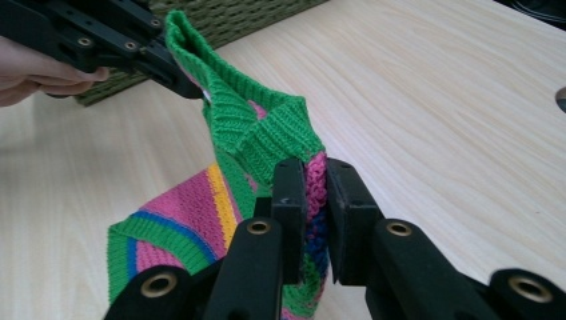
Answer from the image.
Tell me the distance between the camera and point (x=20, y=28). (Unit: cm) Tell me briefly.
Around 15.4 cm.
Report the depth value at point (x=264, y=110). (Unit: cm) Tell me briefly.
Roughly 13.7 cm.
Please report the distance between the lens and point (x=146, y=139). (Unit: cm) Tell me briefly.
Depth: 30.0 cm.
